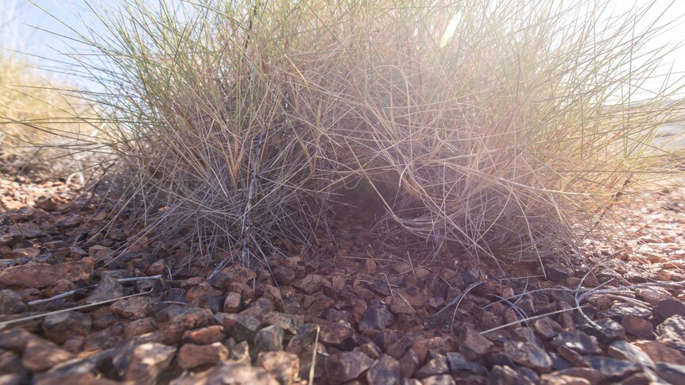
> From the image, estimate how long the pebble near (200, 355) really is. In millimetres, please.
End to end, the pebble near (200, 355) spans about 38 millimetres.
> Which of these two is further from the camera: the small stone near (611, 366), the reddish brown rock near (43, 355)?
When the small stone near (611, 366) and the reddish brown rock near (43, 355) are compared by camera distance, the farther is the small stone.
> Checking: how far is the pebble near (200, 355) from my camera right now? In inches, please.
The depth of the pebble near (200, 355) is 13 inches.
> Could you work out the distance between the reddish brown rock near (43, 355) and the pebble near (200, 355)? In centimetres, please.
The 3D distance between the reddish brown rock near (43, 355) and the pebble near (200, 355) comes to 10 centimetres.
